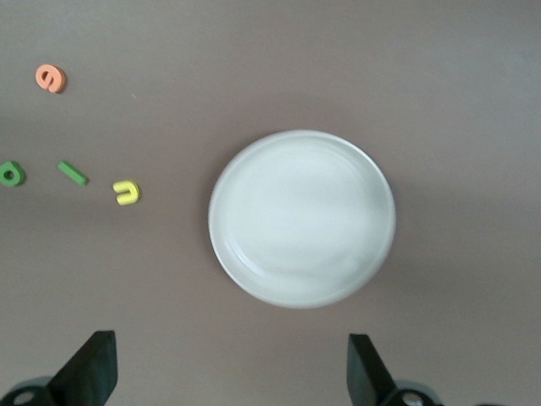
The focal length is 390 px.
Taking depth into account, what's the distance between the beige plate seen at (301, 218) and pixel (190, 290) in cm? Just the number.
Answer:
15.9
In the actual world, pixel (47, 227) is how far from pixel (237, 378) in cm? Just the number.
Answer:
29.5
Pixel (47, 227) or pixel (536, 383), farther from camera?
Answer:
pixel (536, 383)
